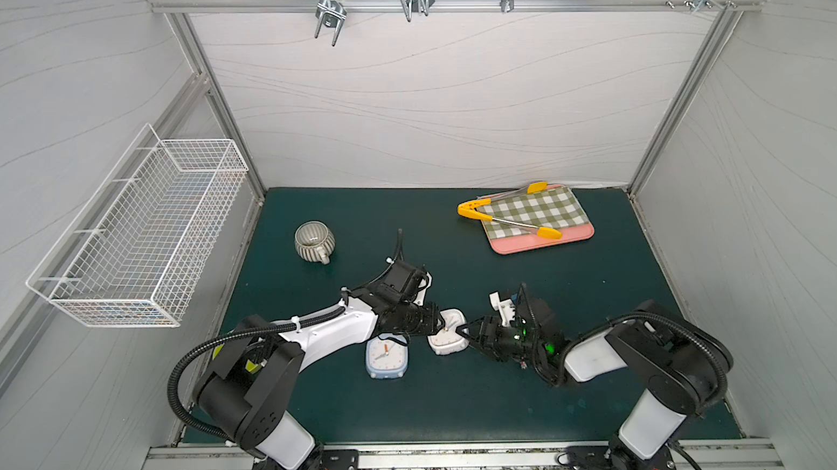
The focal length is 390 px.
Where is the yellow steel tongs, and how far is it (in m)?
(467, 209), 1.151 m
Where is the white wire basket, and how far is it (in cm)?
(139, 248), 69.6 cm
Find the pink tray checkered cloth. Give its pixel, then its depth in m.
(520, 221), 1.154 m
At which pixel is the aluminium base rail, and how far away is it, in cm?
(718, 467), 77.2 cm
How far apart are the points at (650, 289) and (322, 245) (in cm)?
86.2
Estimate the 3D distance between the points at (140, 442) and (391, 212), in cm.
74.9
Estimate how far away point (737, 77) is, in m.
0.878
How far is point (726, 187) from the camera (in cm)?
89.3
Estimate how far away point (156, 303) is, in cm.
55.0
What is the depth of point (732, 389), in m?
0.898
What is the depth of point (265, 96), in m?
1.014
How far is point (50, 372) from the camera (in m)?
0.576
